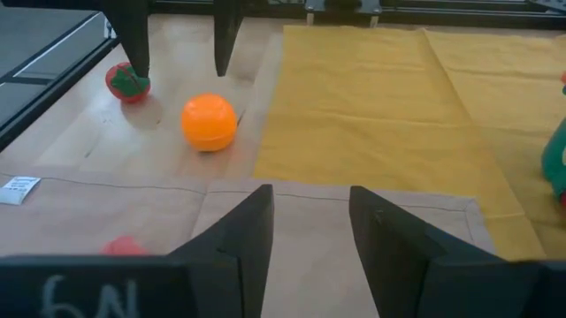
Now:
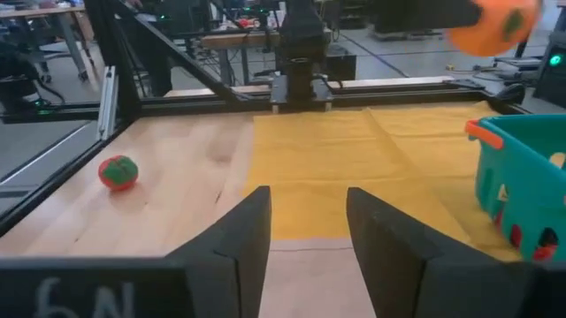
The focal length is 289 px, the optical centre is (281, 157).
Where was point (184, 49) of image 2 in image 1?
out of view
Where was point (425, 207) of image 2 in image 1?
[475, 165]
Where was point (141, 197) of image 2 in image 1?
[154, 112]
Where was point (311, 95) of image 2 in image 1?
[355, 4]
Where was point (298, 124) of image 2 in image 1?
[336, 41]
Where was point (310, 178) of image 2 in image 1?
[344, 112]
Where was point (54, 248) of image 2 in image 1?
[64, 161]
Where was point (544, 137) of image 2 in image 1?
out of view
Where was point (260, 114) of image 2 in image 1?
[292, 23]
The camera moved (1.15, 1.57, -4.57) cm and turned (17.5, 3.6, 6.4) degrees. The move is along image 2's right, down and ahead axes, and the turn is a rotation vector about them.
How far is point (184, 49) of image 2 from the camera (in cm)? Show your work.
In image 1: out of view, so can't triangulate
Depth ≈ 179.0 cm
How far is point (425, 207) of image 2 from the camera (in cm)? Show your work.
In image 1: (475, 165)
Lens distortion: small
Corrected for the turn = (475, 165) rotated by (-17.5, -3.6, -6.4) degrees = (462, 233)
Disparity in x = 462 − 425 = 37 px
Pixels from centre = 462 − 281 = 181 px
Depth = (focal length × move right − pixels from centre × move ahead) / disparity = (289 × 1.15 − 181 × (-4.57)) / 37 = (332.35 − (-827.17)) / 37 = 1159.52 / 37 = 31.3 cm
